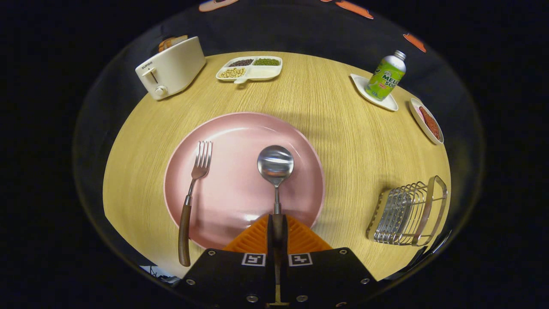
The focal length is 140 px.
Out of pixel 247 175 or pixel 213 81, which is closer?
pixel 247 175

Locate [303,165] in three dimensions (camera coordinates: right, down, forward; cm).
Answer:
(3.3, 0.8, 18.2)

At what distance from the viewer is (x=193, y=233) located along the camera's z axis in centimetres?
12.9

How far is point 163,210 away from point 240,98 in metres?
0.273

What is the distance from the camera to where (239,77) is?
26.7cm

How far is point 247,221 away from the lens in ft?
0.517

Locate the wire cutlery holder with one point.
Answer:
[407, 212]

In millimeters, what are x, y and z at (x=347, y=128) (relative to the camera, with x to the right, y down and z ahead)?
(126, -66, 227)

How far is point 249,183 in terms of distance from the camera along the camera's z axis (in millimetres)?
178

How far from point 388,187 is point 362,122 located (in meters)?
0.152

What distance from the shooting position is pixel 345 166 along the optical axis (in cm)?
19.9

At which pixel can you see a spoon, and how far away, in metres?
(275, 165), 0.152 metres

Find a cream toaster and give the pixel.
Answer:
(172, 67)

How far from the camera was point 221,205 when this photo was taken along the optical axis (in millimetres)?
164

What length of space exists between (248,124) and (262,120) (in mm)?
22

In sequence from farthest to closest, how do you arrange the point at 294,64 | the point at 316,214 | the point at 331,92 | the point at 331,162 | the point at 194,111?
the point at 294,64, the point at 331,92, the point at 194,111, the point at 331,162, the point at 316,214

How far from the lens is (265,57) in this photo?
312 millimetres

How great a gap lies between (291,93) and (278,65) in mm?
135

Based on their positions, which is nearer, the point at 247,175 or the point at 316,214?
the point at 316,214

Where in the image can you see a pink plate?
[240,128]

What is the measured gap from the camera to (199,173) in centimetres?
17.2

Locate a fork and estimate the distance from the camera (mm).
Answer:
(184, 231), 110 mm

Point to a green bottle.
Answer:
[385,77]
